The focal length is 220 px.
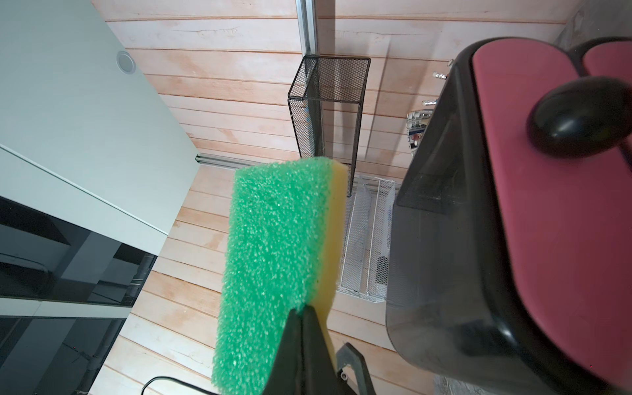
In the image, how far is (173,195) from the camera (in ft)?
2.975

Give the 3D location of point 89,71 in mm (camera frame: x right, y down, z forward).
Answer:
(-570, -305, 585)

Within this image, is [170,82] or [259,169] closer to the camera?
[259,169]

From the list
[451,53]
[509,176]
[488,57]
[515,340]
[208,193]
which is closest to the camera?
[515,340]

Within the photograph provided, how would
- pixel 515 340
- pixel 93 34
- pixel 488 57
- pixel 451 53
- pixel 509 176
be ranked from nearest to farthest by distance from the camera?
pixel 515 340 → pixel 509 176 → pixel 488 57 → pixel 451 53 → pixel 93 34

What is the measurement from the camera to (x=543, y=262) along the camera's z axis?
8.0 centimetres

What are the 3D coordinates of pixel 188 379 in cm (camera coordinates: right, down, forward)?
(-34.5, 51.7, 66.2)

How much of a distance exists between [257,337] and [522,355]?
0.320ft

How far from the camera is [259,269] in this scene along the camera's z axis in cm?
10.8

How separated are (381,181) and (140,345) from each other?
3.088 ft

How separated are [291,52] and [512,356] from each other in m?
0.574

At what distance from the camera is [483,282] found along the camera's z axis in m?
0.085

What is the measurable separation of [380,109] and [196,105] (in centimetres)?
60.9

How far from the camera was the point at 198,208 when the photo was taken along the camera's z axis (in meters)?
0.923

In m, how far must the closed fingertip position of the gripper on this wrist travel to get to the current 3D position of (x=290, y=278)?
0.017

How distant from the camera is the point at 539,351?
71 millimetres

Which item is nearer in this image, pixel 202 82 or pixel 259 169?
pixel 259 169

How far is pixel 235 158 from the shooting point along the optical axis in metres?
0.966

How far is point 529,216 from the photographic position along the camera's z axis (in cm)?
8.8

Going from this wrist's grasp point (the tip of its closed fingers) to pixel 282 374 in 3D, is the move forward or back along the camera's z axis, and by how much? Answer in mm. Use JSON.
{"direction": "back", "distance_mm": 34}

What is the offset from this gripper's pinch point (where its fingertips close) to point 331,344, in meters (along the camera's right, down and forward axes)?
(0.012, 0.013, 0.005)

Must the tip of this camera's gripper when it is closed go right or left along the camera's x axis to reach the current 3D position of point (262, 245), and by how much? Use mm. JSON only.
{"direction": "left", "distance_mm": 21}

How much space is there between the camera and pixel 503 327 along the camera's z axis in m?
0.077

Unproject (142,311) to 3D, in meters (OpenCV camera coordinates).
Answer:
(-0.562, 0.382, 0.770)

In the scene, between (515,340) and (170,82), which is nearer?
(515,340)

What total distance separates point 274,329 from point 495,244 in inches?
3.85

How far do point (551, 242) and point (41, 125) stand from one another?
84.6 cm
